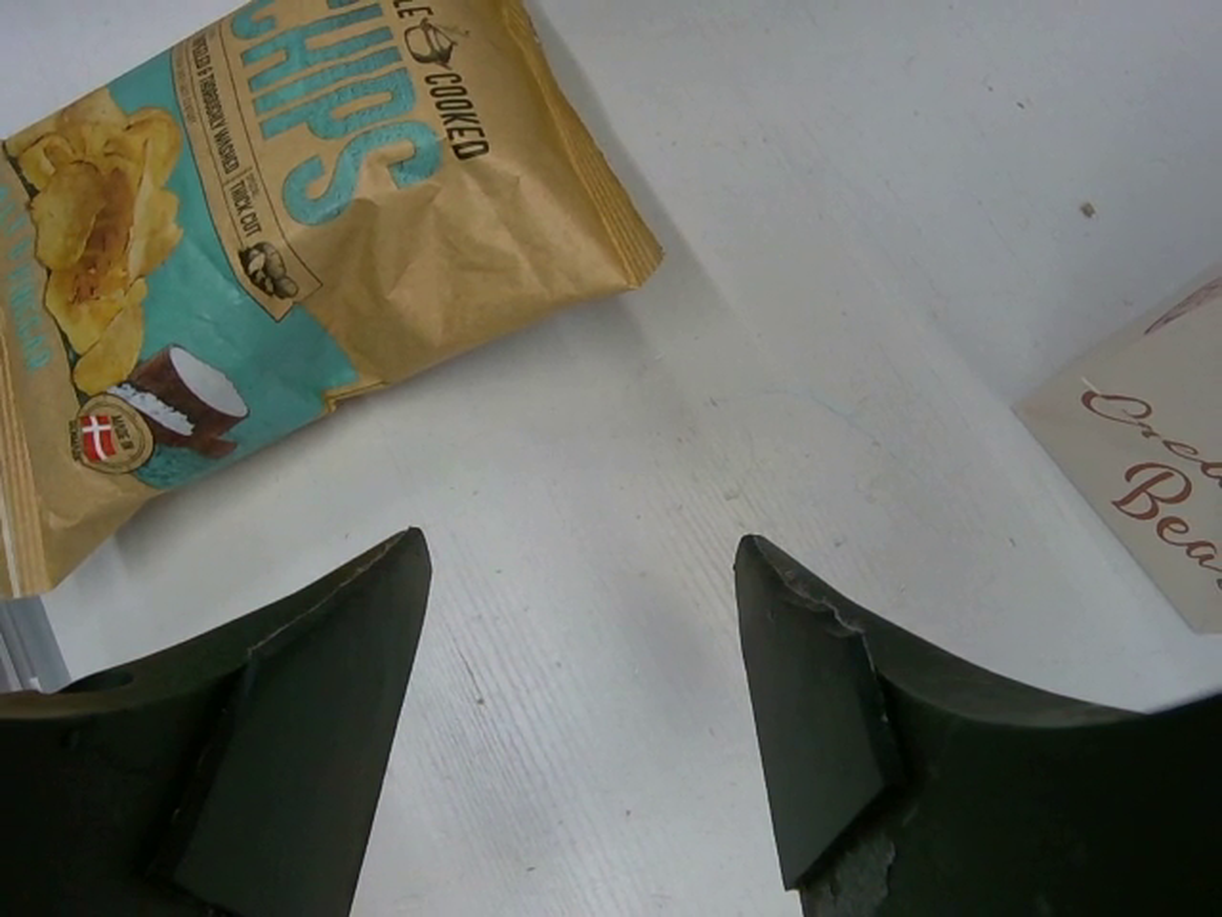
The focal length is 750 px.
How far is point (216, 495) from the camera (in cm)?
32.6
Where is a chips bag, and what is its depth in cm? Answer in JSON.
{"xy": [329, 195], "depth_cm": 24.0}
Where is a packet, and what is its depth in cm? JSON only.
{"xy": [1127, 421], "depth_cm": 25.0}
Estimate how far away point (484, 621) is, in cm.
30.9
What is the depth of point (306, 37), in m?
0.263
